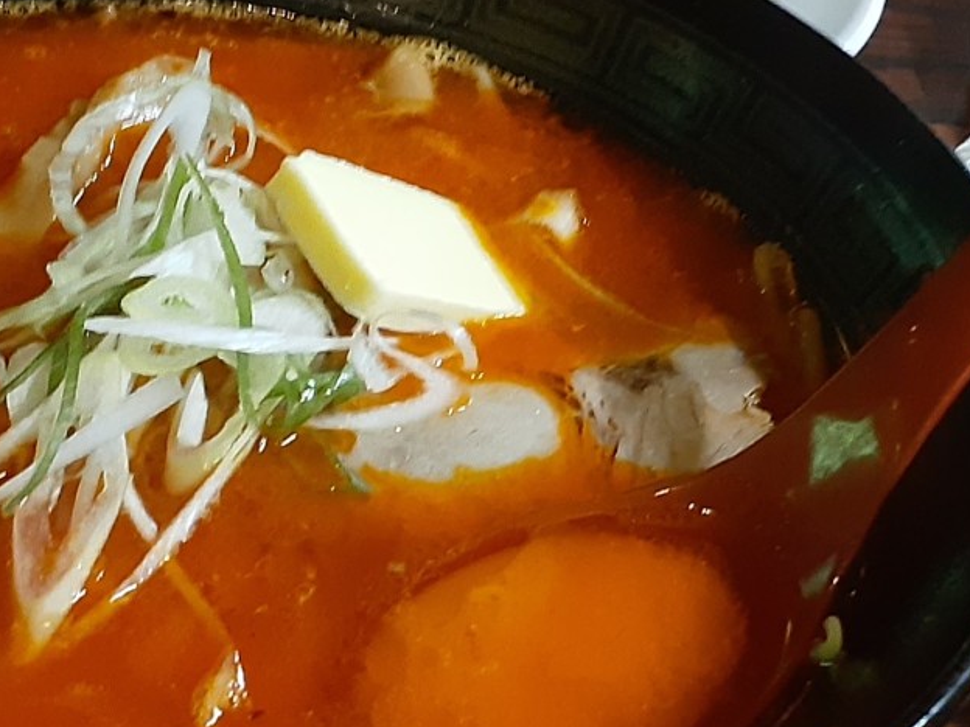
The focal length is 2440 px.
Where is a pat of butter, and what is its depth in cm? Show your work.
Pixel: (389, 244)
Opposite edges: (274, 180), (519, 314)
Apparent span = sqrt((519 - 274)^2 + (314 - 180)^2) = 279 px
Actual span ≈ 4.6 cm
Depth = focal length * actual span / apparent span = 2440 * 4.6 / 279 = 40.2 cm
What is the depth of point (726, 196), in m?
0.426
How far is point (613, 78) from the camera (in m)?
0.435
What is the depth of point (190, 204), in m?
0.399
